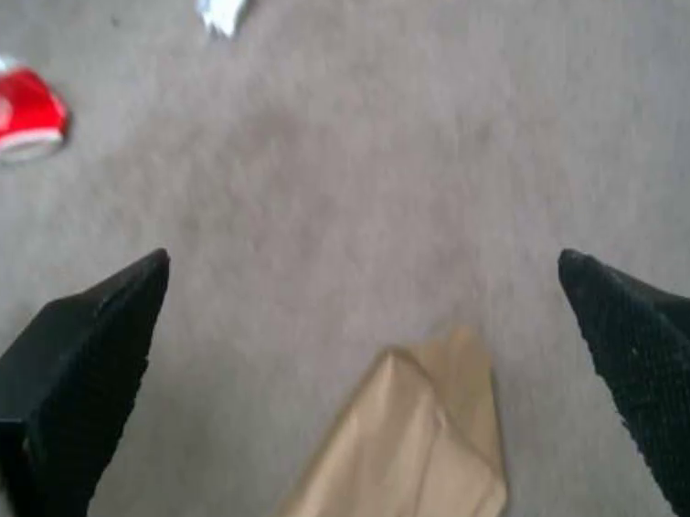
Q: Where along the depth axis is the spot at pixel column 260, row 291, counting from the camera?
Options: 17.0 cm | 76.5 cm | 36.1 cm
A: 36.1 cm
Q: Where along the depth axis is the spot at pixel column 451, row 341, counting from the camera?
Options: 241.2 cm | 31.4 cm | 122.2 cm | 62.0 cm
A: 31.4 cm
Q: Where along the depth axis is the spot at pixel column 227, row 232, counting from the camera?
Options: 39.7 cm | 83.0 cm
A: 39.7 cm
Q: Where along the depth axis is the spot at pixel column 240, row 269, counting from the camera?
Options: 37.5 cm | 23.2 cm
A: 37.5 cm
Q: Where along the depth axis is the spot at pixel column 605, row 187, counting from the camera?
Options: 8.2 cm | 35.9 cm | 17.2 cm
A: 35.9 cm
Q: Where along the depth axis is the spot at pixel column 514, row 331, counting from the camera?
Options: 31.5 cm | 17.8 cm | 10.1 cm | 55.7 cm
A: 31.5 cm
